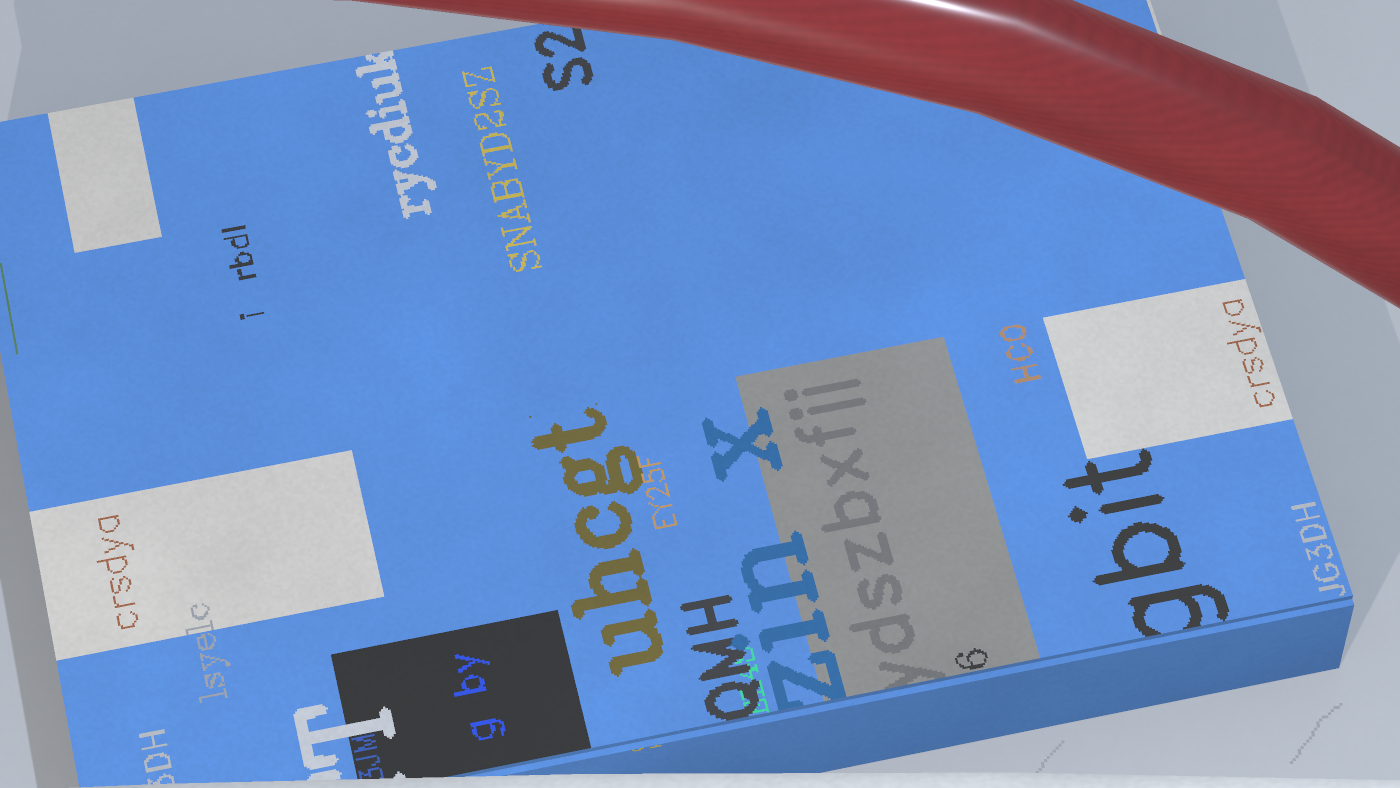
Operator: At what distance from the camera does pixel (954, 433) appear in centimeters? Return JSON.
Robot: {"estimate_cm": 70.2}
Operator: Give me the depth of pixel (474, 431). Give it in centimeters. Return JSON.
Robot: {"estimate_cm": 70.1}
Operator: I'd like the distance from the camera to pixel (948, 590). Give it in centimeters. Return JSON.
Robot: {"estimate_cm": 68.8}
